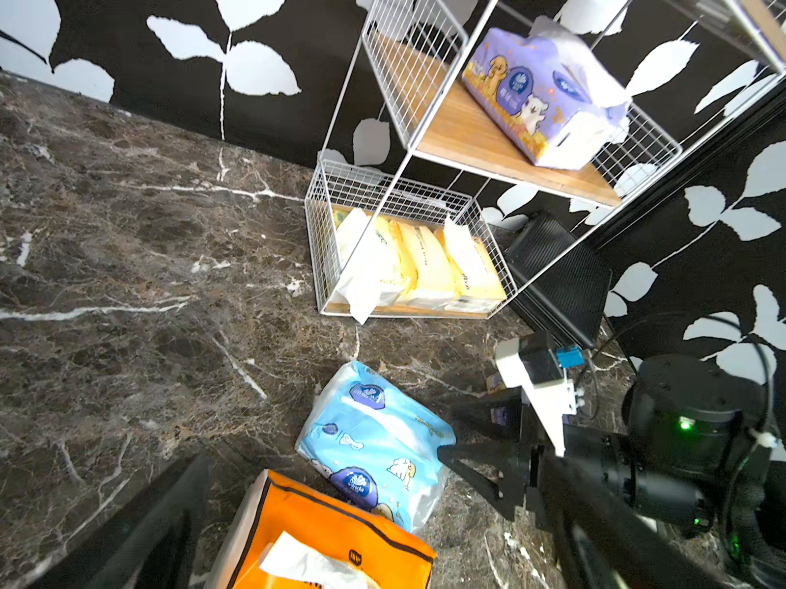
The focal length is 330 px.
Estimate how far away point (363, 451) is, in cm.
30.5
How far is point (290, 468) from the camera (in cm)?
32.2
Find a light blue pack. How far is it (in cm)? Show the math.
Pixel: (370, 438)
Endpoints: (315, 403), (441, 493)
Size in the image = √((441 − 315)² + (493 − 403)²) = 155 px
Actual size ≈ 15.1 cm
Depth = focal length × actual size / size in the image = 330 × 15.1 / 155 = 32.1 cm
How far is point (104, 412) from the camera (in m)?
0.284
